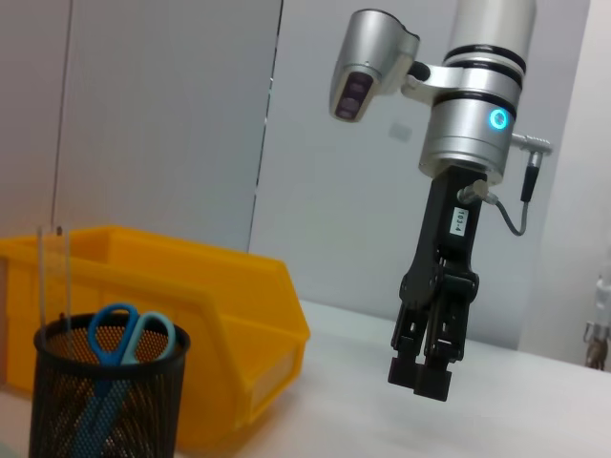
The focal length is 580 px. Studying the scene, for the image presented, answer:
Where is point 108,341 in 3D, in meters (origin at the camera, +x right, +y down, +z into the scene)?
(-0.118, 0.068, 0.363)

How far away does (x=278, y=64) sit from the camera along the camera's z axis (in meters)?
0.832

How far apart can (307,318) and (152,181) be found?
0.948 feet

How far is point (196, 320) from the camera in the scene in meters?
0.393

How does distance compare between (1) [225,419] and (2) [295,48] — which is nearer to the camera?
(1) [225,419]

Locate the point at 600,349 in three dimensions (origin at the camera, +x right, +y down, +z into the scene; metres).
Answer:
(1.138, 0.449, 2.217)

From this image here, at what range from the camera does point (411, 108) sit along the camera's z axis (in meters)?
0.788

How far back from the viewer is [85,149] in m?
0.515

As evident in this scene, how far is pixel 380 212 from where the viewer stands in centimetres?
81.6

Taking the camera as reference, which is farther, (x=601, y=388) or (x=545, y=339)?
(x=545, y=339)

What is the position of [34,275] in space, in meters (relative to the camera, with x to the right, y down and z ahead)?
(-0.197, 0.033, 0.437)

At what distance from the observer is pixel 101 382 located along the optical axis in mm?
292

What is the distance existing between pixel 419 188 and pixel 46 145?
492 millimetres

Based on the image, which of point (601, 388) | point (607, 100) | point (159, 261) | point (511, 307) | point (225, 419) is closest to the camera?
point (225, 419)

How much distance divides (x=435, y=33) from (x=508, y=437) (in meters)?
0.508

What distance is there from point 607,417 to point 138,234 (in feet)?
1.644

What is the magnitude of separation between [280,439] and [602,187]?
2.131 m

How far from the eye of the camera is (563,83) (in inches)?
28.90

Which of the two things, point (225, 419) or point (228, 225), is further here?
point (228, 225)

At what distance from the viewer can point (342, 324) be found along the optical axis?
0.771 m

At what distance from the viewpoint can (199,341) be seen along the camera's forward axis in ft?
1.295

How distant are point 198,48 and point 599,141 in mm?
1977

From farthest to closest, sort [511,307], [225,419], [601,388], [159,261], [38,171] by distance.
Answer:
[511,307] > [601,388] > [159,261] > [38,171] > [225,419]
